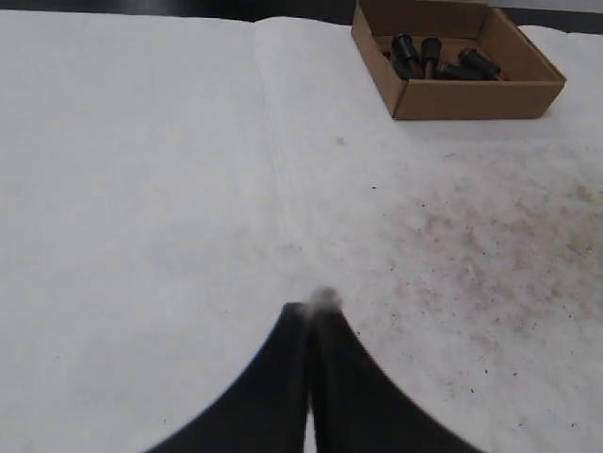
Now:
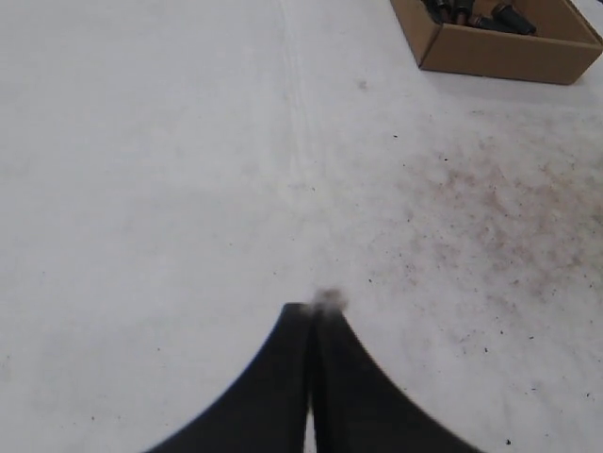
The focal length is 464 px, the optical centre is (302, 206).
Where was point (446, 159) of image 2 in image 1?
[423, 204]
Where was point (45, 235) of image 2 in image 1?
[55, 320]
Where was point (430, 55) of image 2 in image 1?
[400, 107]
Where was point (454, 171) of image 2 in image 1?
[432, 215]
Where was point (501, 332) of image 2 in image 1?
[486, 371]
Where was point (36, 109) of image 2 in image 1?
[40, 199]
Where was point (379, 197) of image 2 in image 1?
[362, 249]
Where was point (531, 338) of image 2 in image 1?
[515, 374]
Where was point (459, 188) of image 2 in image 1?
[437, 232]
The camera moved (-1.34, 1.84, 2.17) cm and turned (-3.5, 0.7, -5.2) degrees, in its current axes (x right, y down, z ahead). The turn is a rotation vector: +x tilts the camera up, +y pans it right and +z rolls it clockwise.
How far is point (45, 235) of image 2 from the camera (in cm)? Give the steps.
Match in image 1: (55, 320)
Lens distortion: small
Without the rotation = (55, 320) rotated by (3.5, -0.7, 5.2) degrees = (43, 268)
Disparity in y = 268 - 235 = 33 px
Pixels from centre = 268 - 206 = 62 px
Depth = (focal length × move down - pixels from centre × move ahead) / disparity = (464 × 1.84 - 62 × 2.17) / 33 = (853.76 - 134.54) / 33 = 719.22 / 33 = 21.8 cm
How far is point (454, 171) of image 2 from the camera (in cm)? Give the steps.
Match in image 1: (432, 215)
Lens distortion: small
Without the rotation = (432, 215) rotated by (3.5, -0.7, 5.2) degrees = (426, 198)
Disparity in x = 426 - 454 = -28 px
Pixels from centre = 426 - 302 = 124 px
Depth = (focal length × move right - pixels from centre × move ahead) / disparity = (464 × (-1.34) - 124 × 2.17) / (-28) = (-621.76 - 269.08) / (-28) = -890.84 / (-28) = 31.8 cm
